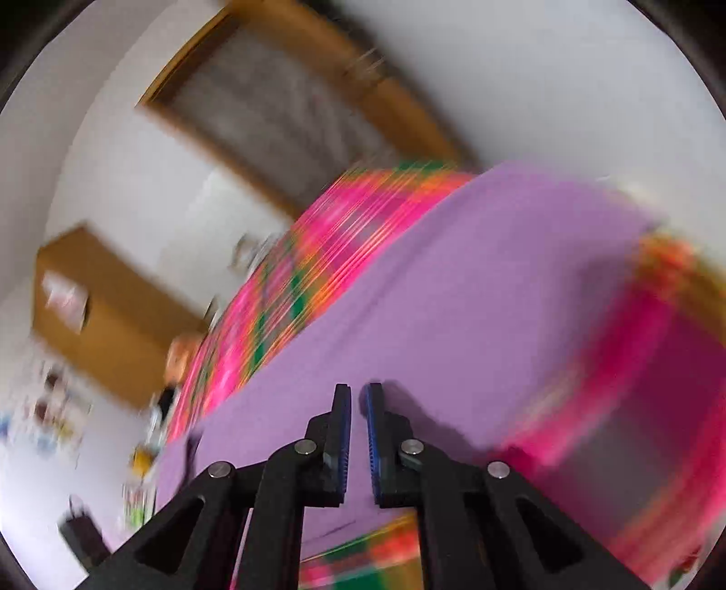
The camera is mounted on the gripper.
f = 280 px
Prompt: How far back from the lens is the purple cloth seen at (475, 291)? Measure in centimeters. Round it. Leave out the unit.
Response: 13

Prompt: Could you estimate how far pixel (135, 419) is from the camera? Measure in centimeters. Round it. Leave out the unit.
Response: 151

